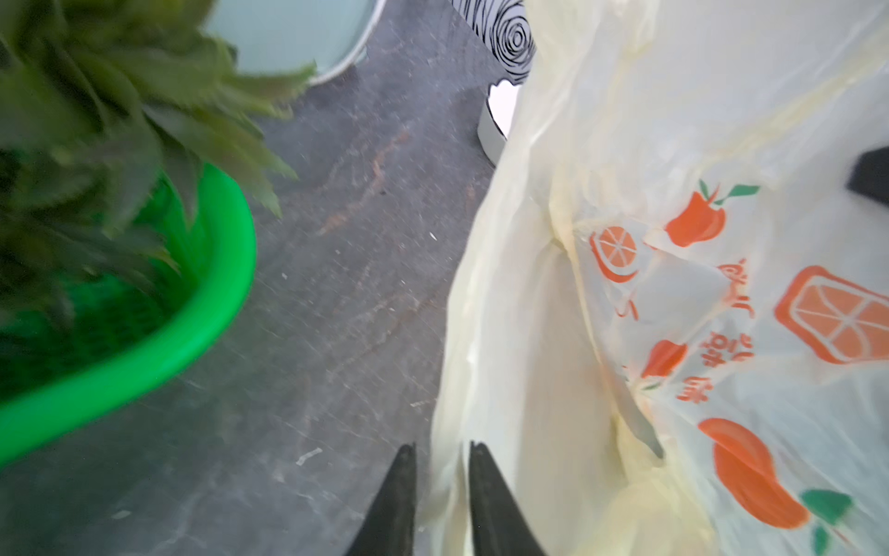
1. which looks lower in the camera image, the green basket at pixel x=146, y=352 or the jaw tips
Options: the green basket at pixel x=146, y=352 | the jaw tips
the jaw tips
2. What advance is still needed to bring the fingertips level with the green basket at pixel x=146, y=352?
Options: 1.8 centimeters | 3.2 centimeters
3.2 centimeters
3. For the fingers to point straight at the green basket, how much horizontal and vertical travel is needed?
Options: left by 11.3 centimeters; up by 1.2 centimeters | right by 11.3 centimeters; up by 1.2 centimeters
left by 11.3 centimeters; up by 1.2 centimeters
